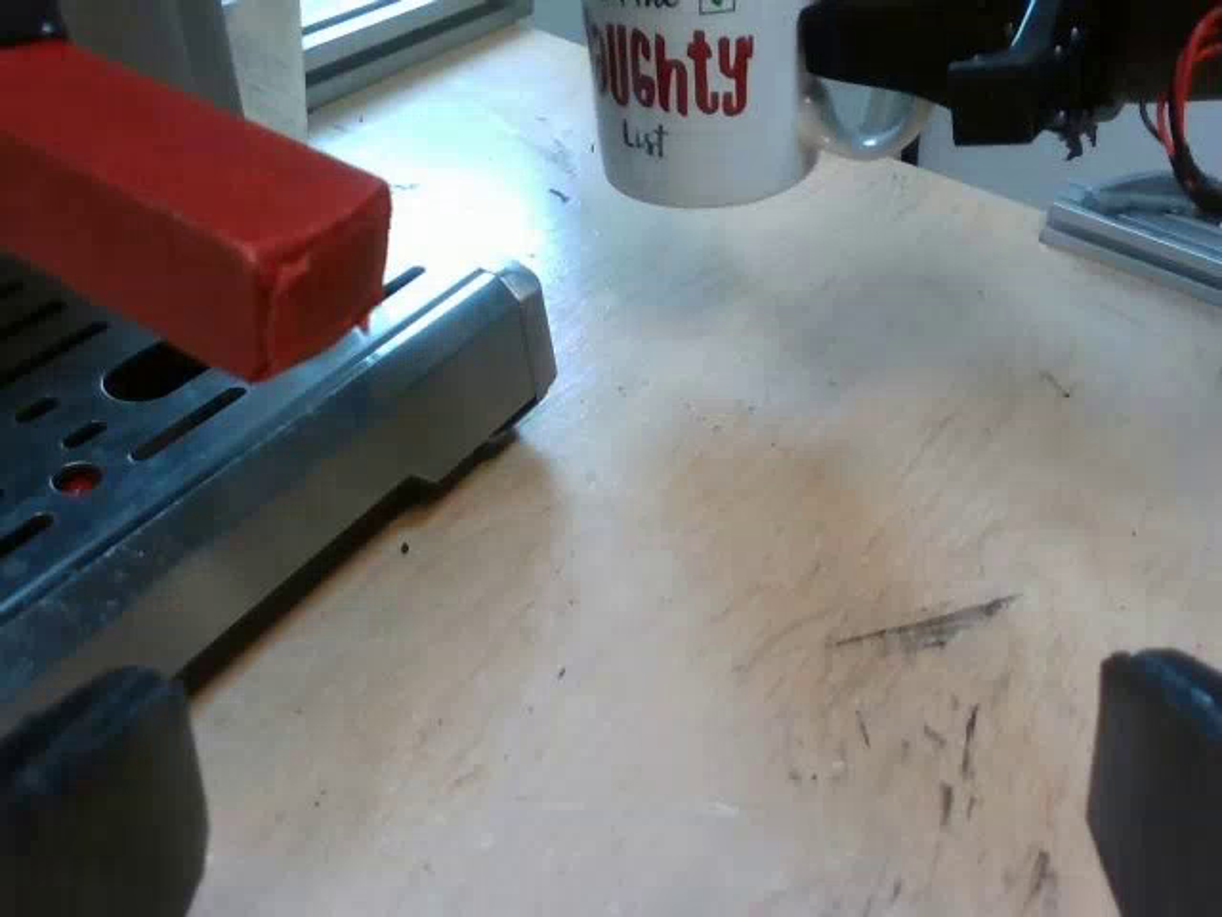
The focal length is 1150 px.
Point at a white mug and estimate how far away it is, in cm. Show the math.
Location: (715, 119)
Endpoints: (596, 104), (928, 104)
Span in pixels = 928 - 596 = 332 px
Actual span ≈ 10.6 cm
Distance from the camera = focal length * actual span / span in pixels = 1150 * 10.6 / 332 = 36.7 cm
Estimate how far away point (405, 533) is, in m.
0.350
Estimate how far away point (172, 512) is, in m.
0.266
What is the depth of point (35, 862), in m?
0.085
